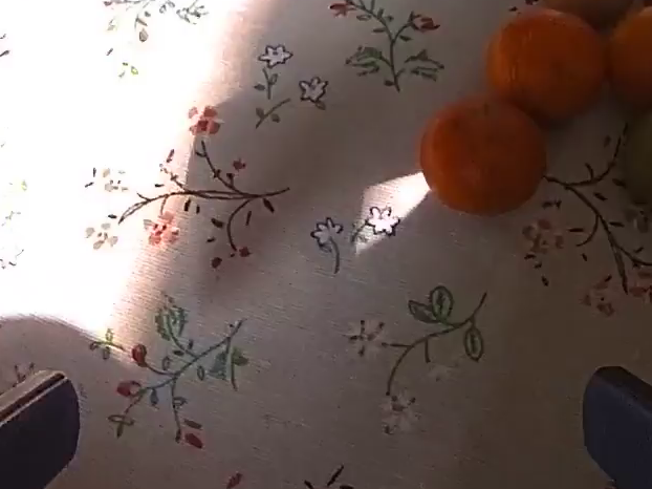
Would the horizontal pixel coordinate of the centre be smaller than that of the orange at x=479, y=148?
yes
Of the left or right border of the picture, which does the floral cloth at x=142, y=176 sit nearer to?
left
